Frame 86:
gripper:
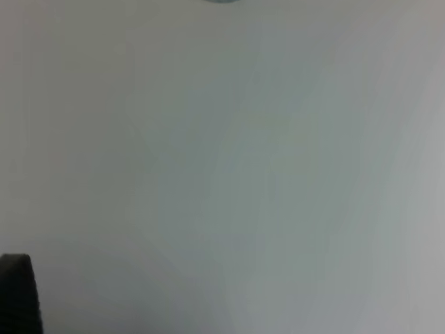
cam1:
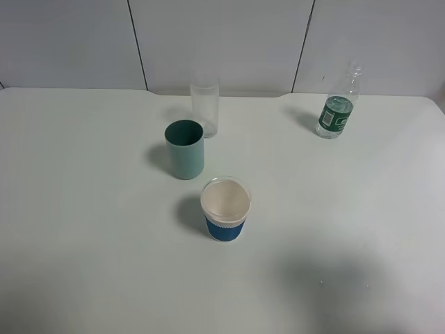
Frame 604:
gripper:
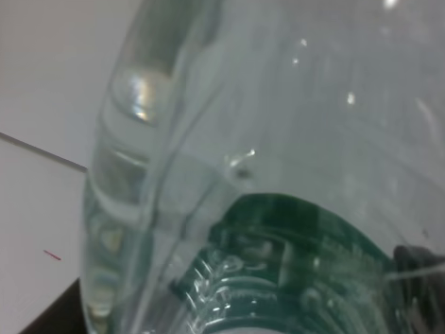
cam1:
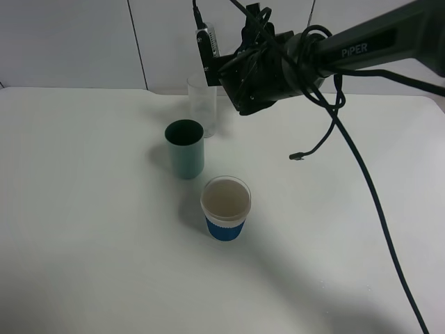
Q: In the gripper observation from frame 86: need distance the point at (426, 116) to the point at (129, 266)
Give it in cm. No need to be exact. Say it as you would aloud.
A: Twenty-three centimetres
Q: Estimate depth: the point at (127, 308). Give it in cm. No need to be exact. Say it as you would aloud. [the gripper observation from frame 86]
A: Thirty-four centimetres
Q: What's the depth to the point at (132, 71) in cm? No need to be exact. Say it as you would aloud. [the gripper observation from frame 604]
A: Twenty-eight centimetres
